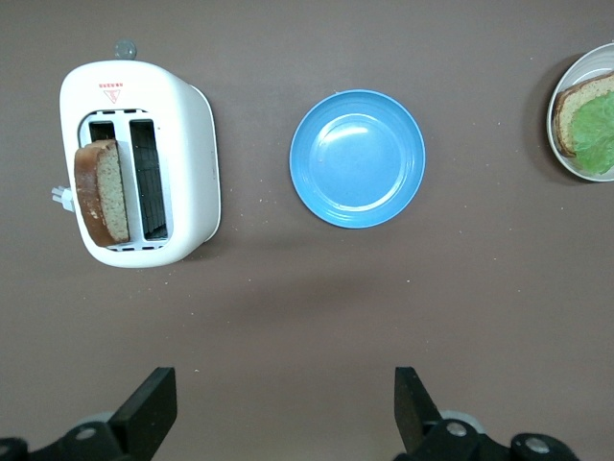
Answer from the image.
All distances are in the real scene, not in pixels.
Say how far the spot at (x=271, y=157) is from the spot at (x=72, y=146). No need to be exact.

About 257 millimeters.

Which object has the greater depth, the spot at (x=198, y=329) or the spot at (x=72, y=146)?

The spot at (x=198, y=329).

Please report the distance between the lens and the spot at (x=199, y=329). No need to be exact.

About 603 millimeters.

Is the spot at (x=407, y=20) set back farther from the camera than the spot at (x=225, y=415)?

No.

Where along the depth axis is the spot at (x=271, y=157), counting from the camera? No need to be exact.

About 557 millimeters.

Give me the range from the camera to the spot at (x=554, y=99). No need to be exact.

About 541 millimeters.

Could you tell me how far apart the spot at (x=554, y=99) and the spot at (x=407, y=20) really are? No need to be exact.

About 244 millimeters.

